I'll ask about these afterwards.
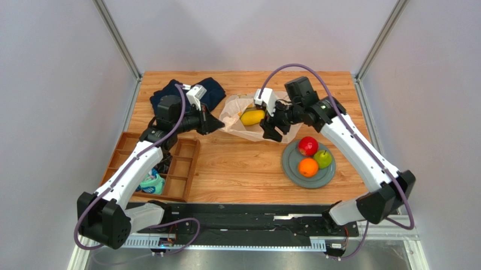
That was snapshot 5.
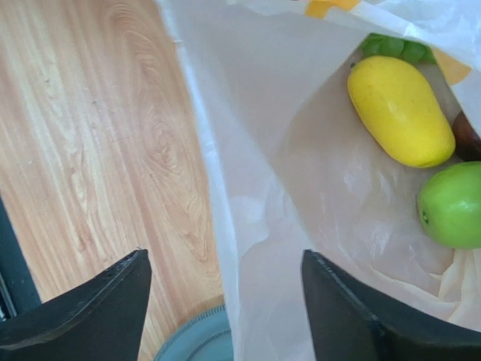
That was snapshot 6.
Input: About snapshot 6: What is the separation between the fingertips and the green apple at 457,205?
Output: about 10.6 inches
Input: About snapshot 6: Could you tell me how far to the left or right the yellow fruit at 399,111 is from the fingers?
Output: 5.9 inches right
